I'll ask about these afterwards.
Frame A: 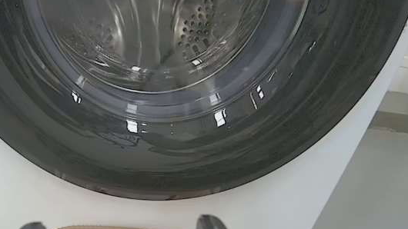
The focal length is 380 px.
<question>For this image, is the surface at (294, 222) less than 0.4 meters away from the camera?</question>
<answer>nope</answer>
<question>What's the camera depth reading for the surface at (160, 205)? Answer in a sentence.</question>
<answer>From the lens, the surface at (160, 205) is about 0.516 meters away.</answer>
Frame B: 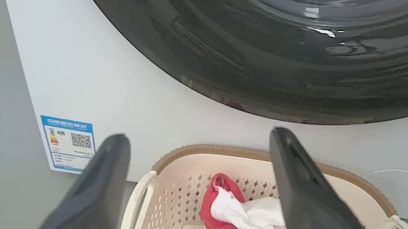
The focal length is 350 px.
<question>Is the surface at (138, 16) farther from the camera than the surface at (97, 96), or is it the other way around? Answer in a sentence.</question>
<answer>Comparing how far the surface at (138, 16) and the surface at (97, 96) are from the camera, the farther is the surface at (97, 96).</answer>
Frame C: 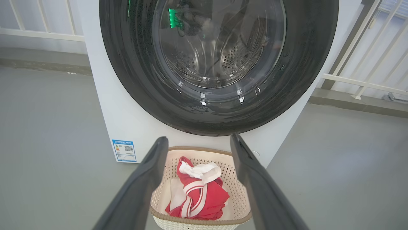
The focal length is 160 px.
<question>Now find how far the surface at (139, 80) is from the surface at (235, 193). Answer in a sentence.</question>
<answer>Measured point to point, the surface at (235, 193) and the surface at (139, 80) are 0.434 meters apart.</answer>
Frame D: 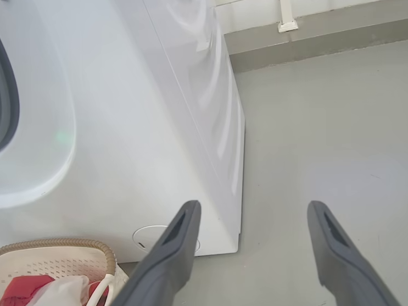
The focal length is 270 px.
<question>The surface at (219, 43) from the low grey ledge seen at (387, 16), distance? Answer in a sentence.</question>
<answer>From the surface at (219, 43) to the low grey ledge seen at (387, 16) it is 0.672 meters.</answer>
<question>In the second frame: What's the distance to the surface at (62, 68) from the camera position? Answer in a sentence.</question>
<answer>The surface at (62, 68) appears at a camera distance of 0.379 meters.</answer>
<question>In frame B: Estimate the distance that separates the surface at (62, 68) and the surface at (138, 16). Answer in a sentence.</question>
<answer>A string stretched from the surface at (62, 68) to the surface at (138, 16) would measure 0.133 meters.</answer>
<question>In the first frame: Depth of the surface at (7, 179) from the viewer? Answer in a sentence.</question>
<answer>The estimated depth of the surface at (7, 179) from the camera is 0.445 meters.</answer>
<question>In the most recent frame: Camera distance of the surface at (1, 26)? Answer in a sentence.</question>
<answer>By my estimate, the surface at (1, 26) is 0.252 meters from the camera.</answer>
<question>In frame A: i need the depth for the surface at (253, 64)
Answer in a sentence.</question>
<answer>From the lens, the surface at (253, 64) is about 0.465 meters away.</answer>
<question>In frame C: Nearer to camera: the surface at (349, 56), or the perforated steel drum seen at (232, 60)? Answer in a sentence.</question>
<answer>Weighing the surface at (349, 56) against the perforated steel drum seen at (232, 60) for camera distance, the nearer is the perforated steel drum seen at (232, 60).</answer>
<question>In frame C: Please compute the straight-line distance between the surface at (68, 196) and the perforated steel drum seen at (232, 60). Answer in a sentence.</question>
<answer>The vector from the surface at (68, 196) to the perforated steel drum seen at (232, 60) has a length of 0.611 meters.</answer>
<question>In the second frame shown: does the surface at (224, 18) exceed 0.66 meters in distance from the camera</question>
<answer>nope</answer>
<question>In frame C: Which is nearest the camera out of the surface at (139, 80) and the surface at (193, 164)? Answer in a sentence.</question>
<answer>Comparing how far the surface at (139, 80) and the surface at (193, 164) are from the camera, the nearer is the surface at (139, 80).</answer>
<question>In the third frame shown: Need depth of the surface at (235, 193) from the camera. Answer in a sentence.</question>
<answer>The distance between the lens and the surface at (235, 193) is 0.488 meters.</answer>
